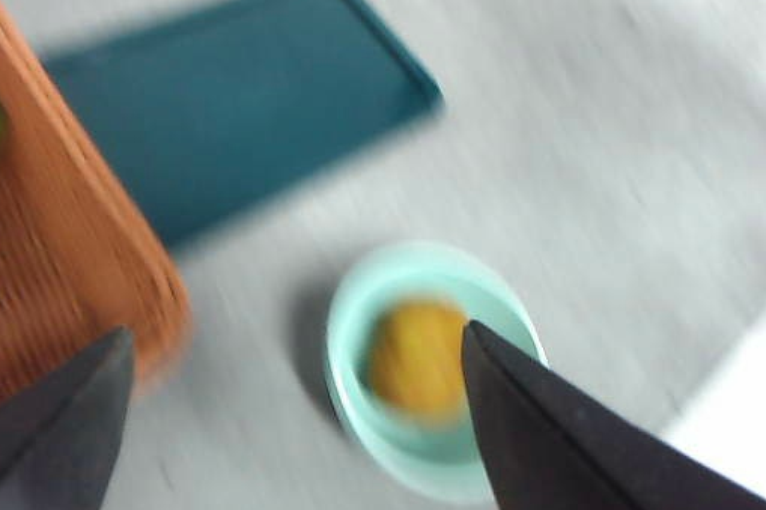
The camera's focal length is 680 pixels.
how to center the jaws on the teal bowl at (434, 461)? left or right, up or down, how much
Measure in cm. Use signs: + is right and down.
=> 6.9, 19.4
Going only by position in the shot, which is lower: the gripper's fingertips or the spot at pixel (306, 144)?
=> the gripper's fingertips
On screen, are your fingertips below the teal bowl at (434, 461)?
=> no
